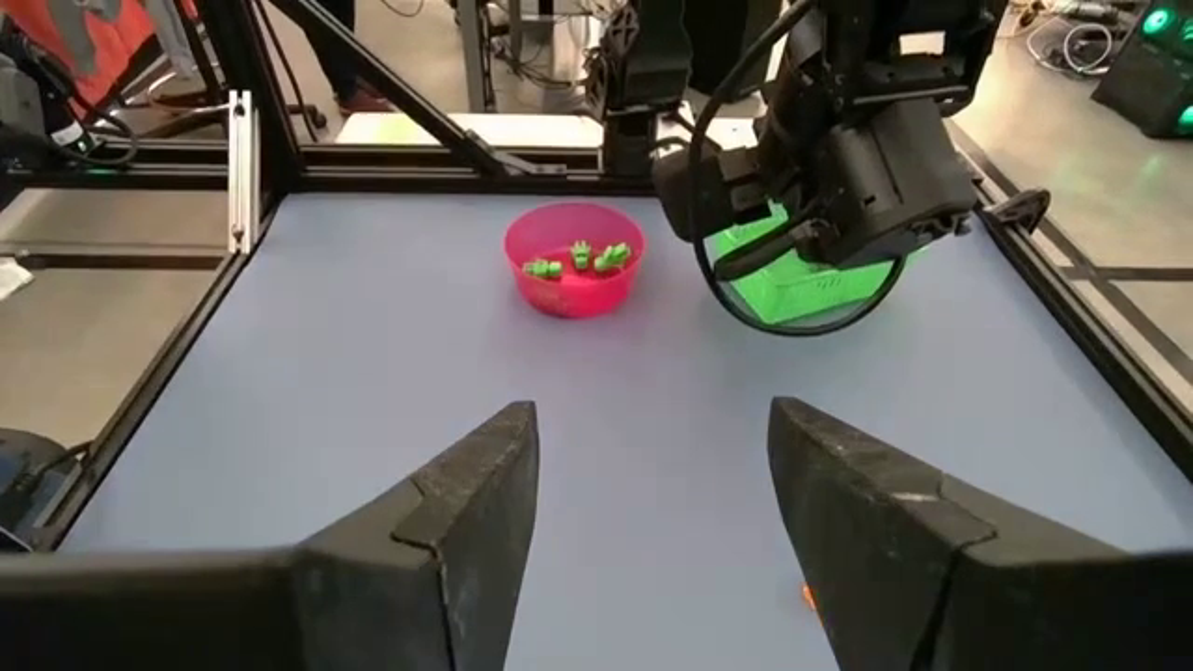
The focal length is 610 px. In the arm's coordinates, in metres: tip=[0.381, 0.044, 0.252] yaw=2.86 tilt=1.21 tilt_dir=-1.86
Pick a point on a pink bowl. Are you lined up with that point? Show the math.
Pink bowl: pixel (586, 295)
Spot straight below the gripper: below the image
Offset right in the image ≈ -0.013 m
Offset up in the image ≈ 0.312 m
Image right, in the arm's axes = (cos(yaw), sin(yaw)) = (cos(2.86), sin(2.86)) = (-0.961, 0.278)
Image up, in the arm's axes = (-sin(yaw), cos(yaw)) = (-0.278, -0.961)
Move = offset right × image right + offset up × image up = -0.013 × (-0.961, 0.278) + 0.312 × (-0.278, -0.961) = (-0.074, -0.303) m
Target = tip + move = (0.381, 0.044) + (-0.074, -0.303) = (0.307, -0.259) m
Length of the move = √((-0.074)² + (-0.303)²) = 0.312 m
Lined up (within 0.02 m)? 0.312 ≥ 0.02, so no
